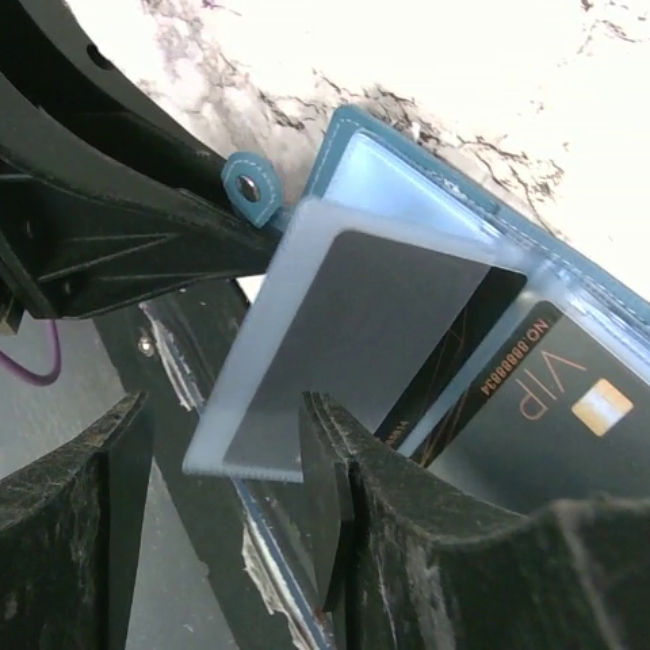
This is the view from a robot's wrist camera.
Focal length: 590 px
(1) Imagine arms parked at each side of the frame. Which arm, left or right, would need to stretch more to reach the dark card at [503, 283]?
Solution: left
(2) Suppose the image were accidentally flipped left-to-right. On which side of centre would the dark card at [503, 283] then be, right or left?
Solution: left
